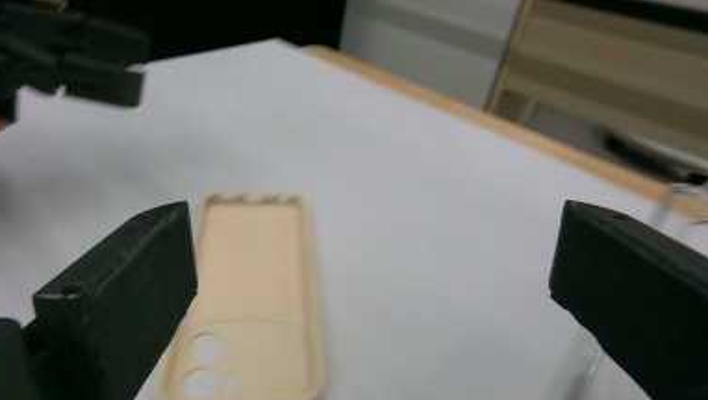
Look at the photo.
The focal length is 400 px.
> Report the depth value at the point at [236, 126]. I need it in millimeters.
415 millimeters
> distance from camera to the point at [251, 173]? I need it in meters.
0.352 meters
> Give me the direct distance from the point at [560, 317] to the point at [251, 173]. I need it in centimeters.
26.1 centimeters
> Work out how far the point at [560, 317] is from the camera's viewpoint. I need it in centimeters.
26.8 centimeters
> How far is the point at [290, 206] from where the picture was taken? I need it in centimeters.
32.2 centimeters
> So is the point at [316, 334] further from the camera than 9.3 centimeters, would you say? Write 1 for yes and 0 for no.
1
